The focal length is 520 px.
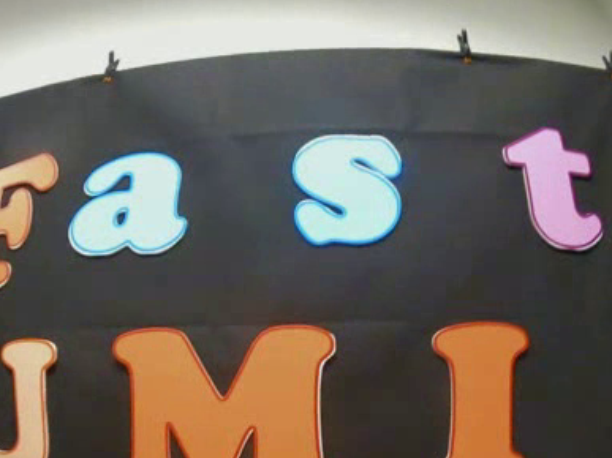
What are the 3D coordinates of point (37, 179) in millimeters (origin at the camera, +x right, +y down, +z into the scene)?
(-526, -143, 941)

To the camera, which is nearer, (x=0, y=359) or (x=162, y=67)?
(x=0, y=359)

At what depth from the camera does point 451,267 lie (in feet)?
2.65

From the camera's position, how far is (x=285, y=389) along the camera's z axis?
729mm

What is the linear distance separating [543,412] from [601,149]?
23.88 inches

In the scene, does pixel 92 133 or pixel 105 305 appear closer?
pixel 105 305

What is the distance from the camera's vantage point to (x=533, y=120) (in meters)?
0.94

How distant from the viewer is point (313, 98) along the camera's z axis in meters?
0.97

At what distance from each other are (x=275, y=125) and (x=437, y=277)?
0.42 m

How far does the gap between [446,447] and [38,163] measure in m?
0.96

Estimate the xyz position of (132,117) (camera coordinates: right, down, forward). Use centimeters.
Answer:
(-33.7, -27.0, 98.2)

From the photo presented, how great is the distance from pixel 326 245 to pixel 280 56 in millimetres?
500

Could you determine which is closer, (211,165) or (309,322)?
(309,322)

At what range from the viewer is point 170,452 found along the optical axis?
2.295 feet

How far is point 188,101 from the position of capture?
984 millimetres

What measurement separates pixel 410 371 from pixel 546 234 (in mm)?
368

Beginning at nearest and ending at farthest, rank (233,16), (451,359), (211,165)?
(451,359) → (211,165) → (233,16)

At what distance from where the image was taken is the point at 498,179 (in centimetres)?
87.9

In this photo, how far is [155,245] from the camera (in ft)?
2.78

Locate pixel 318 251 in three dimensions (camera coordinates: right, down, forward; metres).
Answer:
(0.020, 0.041, 0.826)

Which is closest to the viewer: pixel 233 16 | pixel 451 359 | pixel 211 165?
pixel 451 359

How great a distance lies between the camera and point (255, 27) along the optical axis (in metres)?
1.47

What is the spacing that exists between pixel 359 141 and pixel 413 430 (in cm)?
56.6
